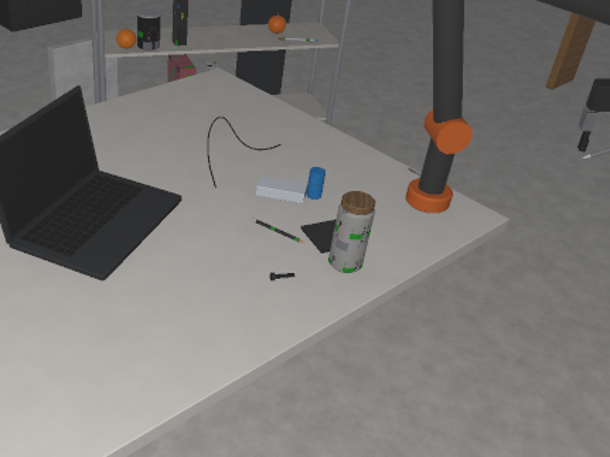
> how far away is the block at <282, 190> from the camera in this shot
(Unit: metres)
1.52 meters.
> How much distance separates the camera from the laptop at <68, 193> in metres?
1.43 meters.
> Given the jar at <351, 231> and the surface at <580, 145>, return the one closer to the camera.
The jar at <351, 231>.
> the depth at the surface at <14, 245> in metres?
1.27 meters.
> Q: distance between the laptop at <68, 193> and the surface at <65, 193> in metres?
0.01 meters.
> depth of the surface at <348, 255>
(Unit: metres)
1.33 meters.
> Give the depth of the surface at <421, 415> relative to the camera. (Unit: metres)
1.95 meters.
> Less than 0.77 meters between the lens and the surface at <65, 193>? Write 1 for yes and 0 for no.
0
